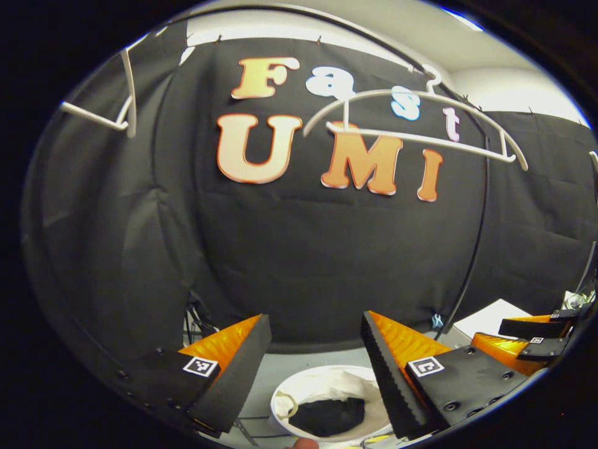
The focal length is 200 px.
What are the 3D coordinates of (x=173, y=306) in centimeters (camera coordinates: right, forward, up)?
(-54.1, 65.4, -38.5)

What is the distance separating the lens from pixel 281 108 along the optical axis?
66.6 centimetres

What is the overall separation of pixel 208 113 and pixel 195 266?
29.39 inches

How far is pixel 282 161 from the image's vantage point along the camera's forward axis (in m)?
0.722

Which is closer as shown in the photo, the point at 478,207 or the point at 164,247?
the point at 164,247

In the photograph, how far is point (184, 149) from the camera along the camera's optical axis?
660 mm

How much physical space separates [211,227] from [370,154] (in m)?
0.745

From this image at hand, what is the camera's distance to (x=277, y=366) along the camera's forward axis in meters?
0.791

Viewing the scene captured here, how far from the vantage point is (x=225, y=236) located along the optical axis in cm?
77.7

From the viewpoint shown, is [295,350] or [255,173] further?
[295,350]

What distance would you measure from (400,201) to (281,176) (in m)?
0.529

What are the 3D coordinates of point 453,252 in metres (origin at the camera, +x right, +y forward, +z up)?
(0.894, 0.892, -0.186)

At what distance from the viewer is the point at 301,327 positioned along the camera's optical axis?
895 mm

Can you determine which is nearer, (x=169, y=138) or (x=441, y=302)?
(x=169, y=138)

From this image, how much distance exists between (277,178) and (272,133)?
0.664ft

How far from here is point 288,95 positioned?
2.145 feet

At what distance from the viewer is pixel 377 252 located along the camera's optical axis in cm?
83.6
